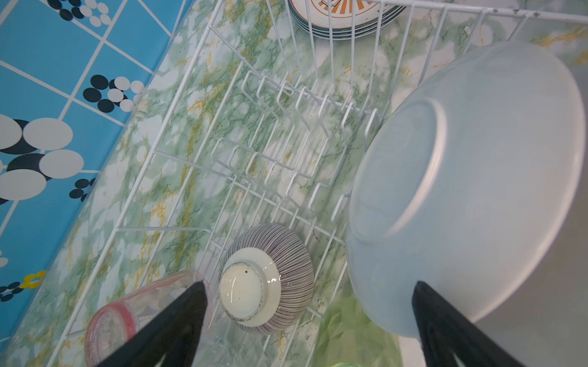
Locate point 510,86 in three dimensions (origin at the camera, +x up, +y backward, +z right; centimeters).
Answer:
(4.3, -9.1, 10.3)

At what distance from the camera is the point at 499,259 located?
8.0cm

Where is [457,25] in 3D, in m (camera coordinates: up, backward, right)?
(0.192, -0.249, 0.212)

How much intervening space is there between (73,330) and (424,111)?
23.72 inches

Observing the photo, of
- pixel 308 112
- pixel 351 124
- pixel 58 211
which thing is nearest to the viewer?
pixel 351 124

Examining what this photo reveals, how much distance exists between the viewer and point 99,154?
463 mm

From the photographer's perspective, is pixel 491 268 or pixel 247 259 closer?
pixel 491 268

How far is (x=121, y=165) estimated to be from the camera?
424 millimetres

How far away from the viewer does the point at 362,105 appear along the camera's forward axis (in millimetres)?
279

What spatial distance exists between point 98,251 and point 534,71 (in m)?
0.584

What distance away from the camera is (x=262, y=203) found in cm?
31.1

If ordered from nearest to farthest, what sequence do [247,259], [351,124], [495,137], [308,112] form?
1. [495,137]
2. [247,259]
3. [351,124]
4. [308,112]

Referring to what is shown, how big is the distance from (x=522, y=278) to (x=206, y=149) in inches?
14.78

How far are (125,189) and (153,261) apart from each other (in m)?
0.141

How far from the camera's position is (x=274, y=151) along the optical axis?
1.037ft

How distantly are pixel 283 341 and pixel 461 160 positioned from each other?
0.921 feet

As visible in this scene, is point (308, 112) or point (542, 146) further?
point (308, 112)

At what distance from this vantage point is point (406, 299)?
11.4 cm

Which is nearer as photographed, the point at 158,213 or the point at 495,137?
the point at 495,137

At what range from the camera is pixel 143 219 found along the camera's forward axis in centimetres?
38.6

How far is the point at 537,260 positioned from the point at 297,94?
298mm

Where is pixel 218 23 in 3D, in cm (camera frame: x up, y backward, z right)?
(28.0, -39.0, -13.9)

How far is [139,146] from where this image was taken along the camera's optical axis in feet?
1.363
